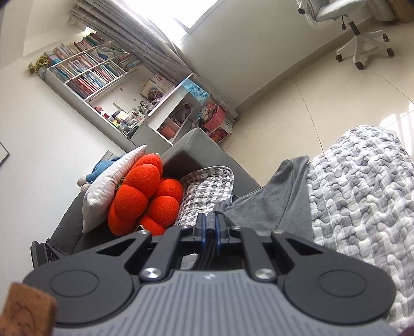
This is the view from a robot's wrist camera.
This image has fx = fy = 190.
What's nearer the camera in this picture, the surface at column 210, row 202 or the surface at column 264, row 165?
The surface at column 210, row 202
What depth would a depth sensor at the camera report for the surface at column 166, row 41?
~5.4 ft
Distance between the white striped pillow at column 111, row 186 and the surface at column 166, row 41 please
~5.7 ft
How far is it from the surface at column 73, row 34 over to the surface at column 213, row 135?
~6.9 ft
Now find how far the surface at column 227, row 36 is from the surface at column 264, row 165.
~4.5 ft
What's the z-distance of the white striped pillow at column 111, row 186 from the camera?
~2.2 ft
Could you tell me how far apart the surface at column 361, row 130 and the surface at column 210, row 202 really are?
~1.7 ft
Along the viewing direction, how far away is the surface at column 73, row 34?
~4.4 ft
